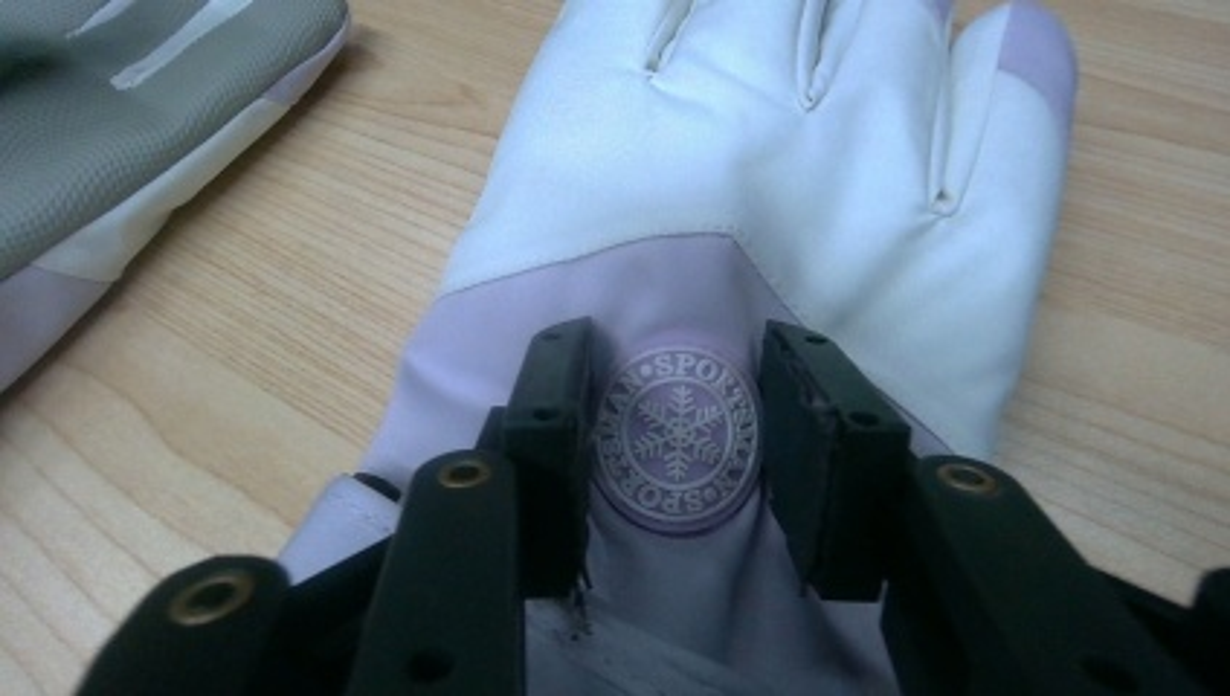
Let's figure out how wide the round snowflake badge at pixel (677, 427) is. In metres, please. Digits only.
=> 0.022
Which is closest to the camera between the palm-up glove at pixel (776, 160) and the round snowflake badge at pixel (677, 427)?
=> round snowflake badge
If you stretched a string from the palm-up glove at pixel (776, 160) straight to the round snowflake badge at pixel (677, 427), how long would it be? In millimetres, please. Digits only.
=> 55
